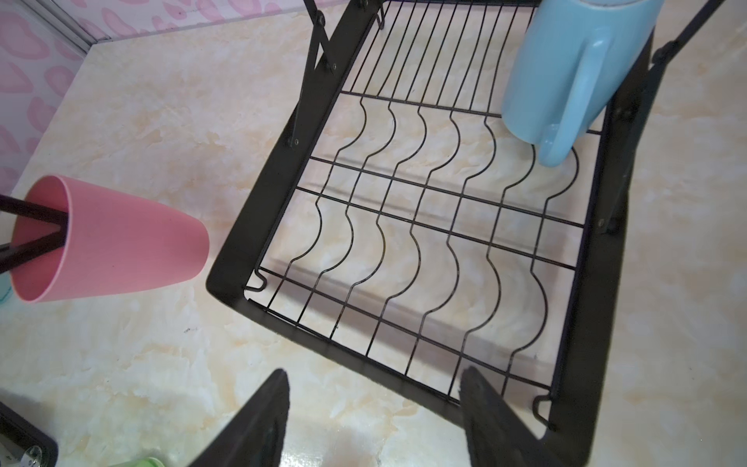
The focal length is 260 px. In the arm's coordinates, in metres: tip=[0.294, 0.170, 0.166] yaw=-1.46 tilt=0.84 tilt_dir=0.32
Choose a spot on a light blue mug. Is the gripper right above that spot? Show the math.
Light blue mug: at (584, 41)
Where the gripper would land: (407, 358)
Offset right in the image ≈ 0.129 m
Offset up in the image ≈ 0.183 m
Image right, in the arm's axes = (cos(yaw), sin(yaw)) = (cos(-1.46), sin(-1.46)) = (0.111, -0.994)
Image up, in the arm's axes = (-sin(yaw), cos(yaw)) = (0.994, 0.111)
Move = offset right * image right + offset up * image up = 0.129 * (0.111, -0.994) + 0.183 * (0.994, 0.111) = (0.196, -0.108) m
New position = tip + move = (0.294, 0.170) + (0.196, -0.108) = (0.490, 0.062) m
Length of the move = sqrt(0.196^2 + (-0.108)^2) = 0.224 m
Lined up (within 0.02 m)? 0.224 >= 0.02, so no
